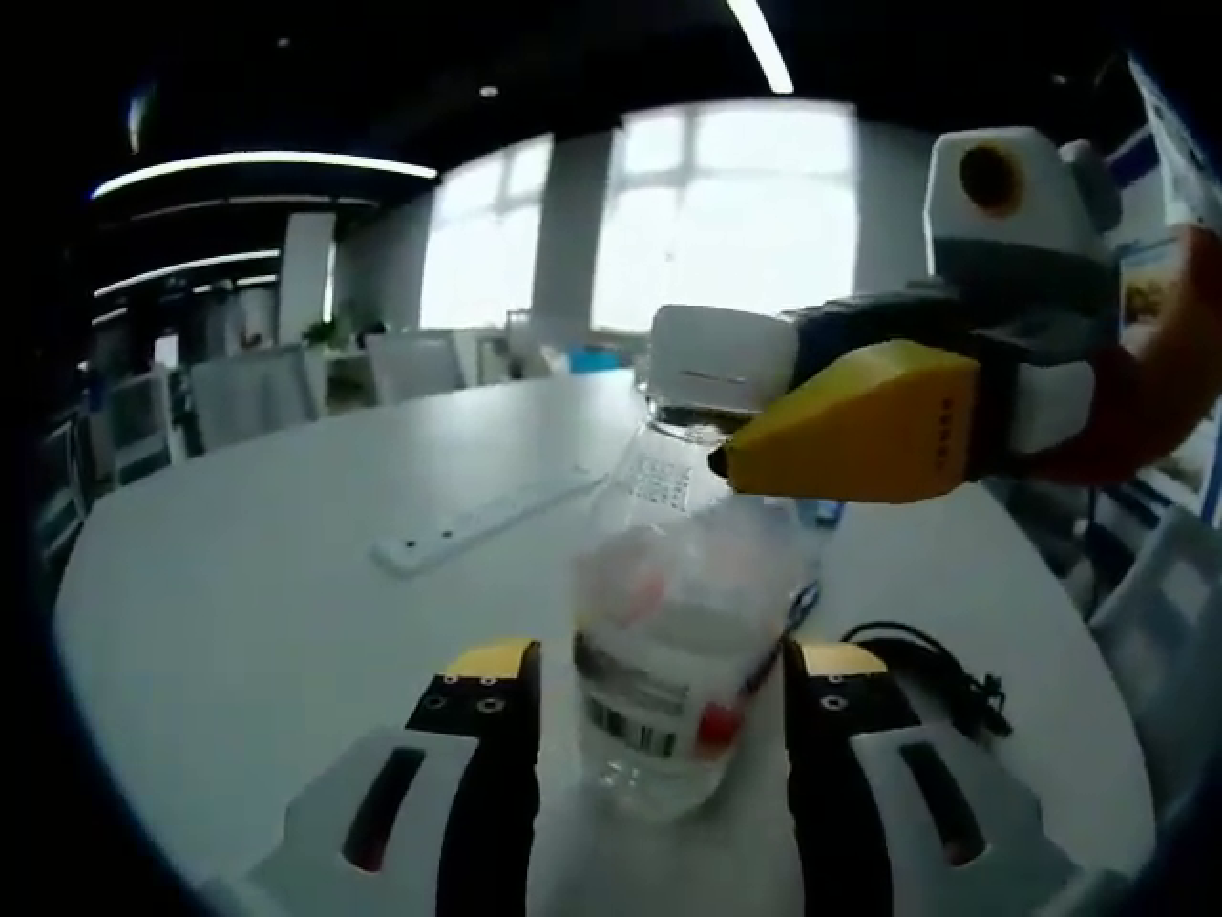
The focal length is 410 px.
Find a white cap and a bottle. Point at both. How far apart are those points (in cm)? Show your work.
White cap: pixel (728, 362), depth ~ 7.6 cm
Bottle: pixel (690, 568), depth ~ 7.9 cm
Difference in the image plane ~ 4.1 cm
Depth difference = 7.9 - 7.6 = 0.3 cm
Straight-line distance = sqrt(difference in the image plane**2 + depth difference**2) = sqrt(4.1**2 + 0.3**2) = 4.1 cm
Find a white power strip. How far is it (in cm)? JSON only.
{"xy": [405, 554], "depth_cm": 27.2}
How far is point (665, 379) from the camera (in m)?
0.081
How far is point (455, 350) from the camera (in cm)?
145.3
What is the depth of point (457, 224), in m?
3.152
